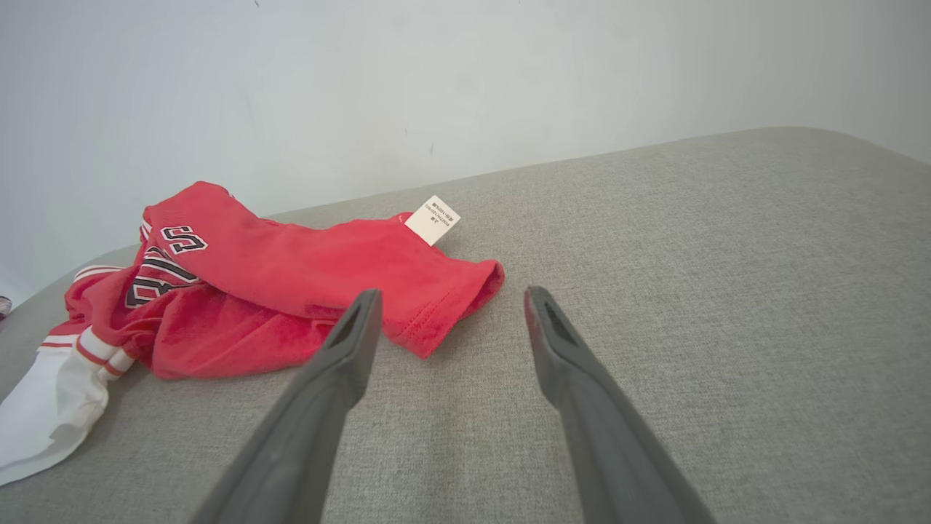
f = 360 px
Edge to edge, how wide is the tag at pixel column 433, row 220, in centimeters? 3.0
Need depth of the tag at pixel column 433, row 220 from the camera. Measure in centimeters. 24.7
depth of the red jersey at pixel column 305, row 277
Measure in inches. 8.5
